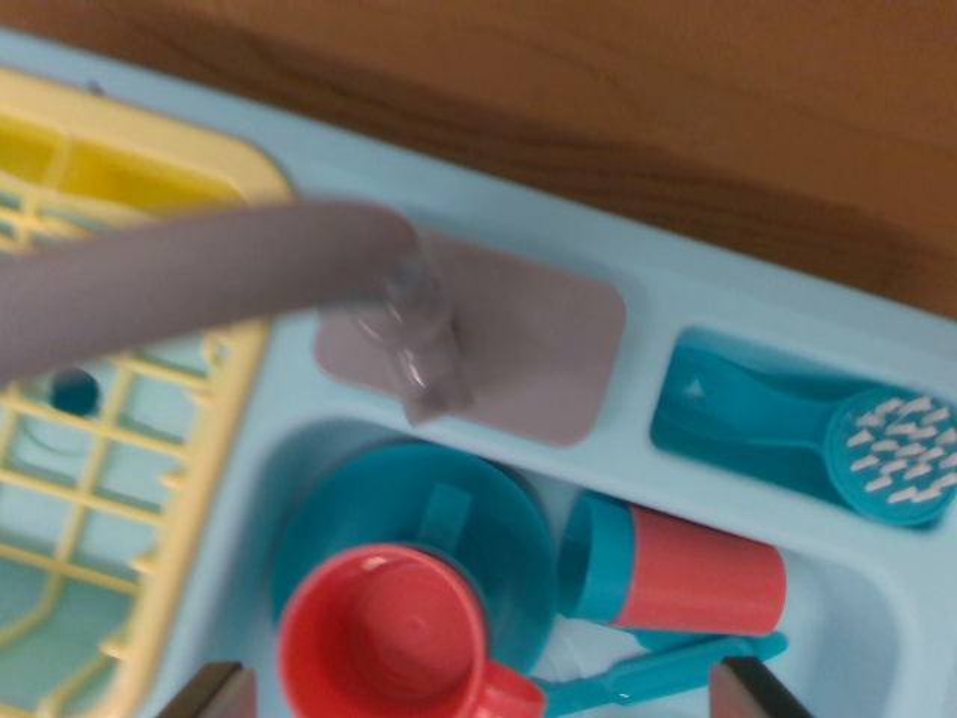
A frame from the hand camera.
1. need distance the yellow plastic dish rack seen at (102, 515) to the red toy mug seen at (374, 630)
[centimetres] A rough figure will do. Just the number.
11
